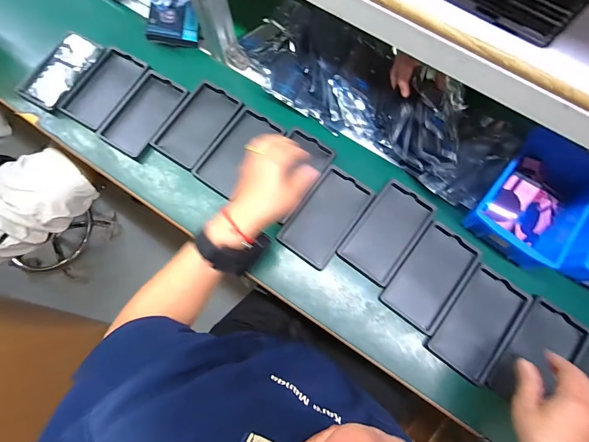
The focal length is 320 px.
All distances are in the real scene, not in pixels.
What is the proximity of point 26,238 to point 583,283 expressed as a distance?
1103 mm

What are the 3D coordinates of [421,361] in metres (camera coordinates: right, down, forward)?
(0.189, 0.209, 0.463)

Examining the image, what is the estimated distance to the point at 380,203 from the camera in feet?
1.733

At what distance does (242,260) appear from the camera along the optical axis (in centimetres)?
44.5

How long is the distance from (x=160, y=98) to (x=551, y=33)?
1.895 ft

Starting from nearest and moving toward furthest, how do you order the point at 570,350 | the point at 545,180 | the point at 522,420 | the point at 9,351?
the point at 522,420 < the point at 570,350 < the point at 545,180 < the point at 9,351

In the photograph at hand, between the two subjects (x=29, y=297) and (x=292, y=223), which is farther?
(x=29, y=297)

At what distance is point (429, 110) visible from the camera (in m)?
0.476

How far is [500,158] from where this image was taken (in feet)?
1.643

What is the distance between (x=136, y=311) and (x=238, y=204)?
0.181m

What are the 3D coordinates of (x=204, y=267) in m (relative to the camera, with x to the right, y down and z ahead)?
(-0.114, 0.060, 0.403)

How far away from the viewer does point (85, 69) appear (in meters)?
0.613

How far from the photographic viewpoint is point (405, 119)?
0.495 meters

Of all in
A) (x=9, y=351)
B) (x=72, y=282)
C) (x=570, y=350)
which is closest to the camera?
(x=570, y=350)

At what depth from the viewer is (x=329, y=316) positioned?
0.494m

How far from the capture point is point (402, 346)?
18.53 inches

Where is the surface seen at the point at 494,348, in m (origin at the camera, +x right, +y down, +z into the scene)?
(0.299, 0.191, 0.465)

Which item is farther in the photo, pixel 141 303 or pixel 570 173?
pixel 570 173

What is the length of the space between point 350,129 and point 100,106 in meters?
0.461

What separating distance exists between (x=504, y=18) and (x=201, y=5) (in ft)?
1.366

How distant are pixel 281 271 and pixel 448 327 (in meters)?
0.271

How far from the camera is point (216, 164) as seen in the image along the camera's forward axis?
0.568m

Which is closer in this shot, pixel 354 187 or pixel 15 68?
pixel 354 187
